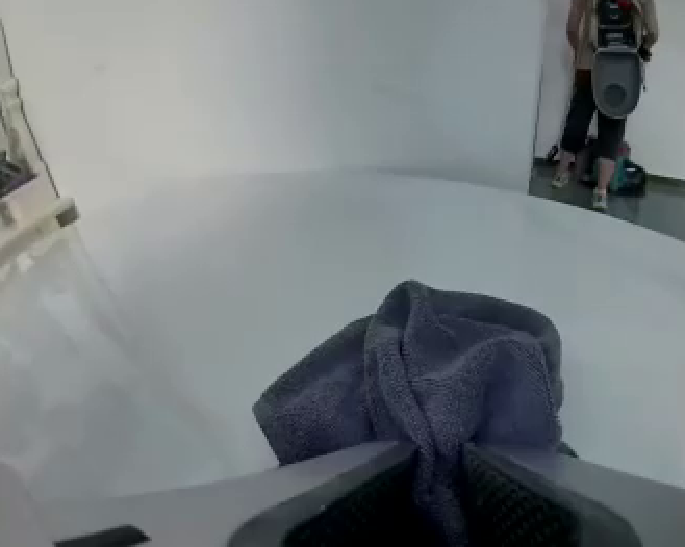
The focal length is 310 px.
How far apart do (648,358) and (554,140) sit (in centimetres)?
302.8

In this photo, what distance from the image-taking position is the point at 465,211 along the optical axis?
0.903 feet

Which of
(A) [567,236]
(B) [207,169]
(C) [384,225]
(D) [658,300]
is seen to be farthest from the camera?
(B) [207,169]

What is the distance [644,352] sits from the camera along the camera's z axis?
4.42 inches

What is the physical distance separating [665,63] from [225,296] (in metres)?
3.402

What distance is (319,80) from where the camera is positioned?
1.204 feet

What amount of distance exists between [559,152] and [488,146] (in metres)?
2.746

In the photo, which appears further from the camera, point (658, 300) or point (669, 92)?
point (669, 92)

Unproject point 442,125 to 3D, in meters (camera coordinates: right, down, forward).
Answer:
(0.105, -0.171, 0.328)

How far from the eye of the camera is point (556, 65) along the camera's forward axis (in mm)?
1952

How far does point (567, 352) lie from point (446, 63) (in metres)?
0.311

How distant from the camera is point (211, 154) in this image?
518 millimetres

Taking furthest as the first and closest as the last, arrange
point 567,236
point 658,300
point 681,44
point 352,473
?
1. point 681,44
2. point 567,236
3. point 658,300
4. point 352,473

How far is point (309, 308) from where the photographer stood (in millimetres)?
207

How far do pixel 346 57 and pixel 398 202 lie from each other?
19.0cm

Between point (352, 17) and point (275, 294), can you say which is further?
point (352, 17)

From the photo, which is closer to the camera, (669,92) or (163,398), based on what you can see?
(163,398)

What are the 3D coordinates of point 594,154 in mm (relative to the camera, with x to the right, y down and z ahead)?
(1913, -1003, 1871)

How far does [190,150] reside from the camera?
21.05 inches

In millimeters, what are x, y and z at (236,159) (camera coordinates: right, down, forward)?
(-172, -177, 498)

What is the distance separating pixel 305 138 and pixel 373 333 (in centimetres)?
36.5

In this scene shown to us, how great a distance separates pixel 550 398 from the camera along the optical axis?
94mm

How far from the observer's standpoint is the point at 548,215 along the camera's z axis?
9.62 inches
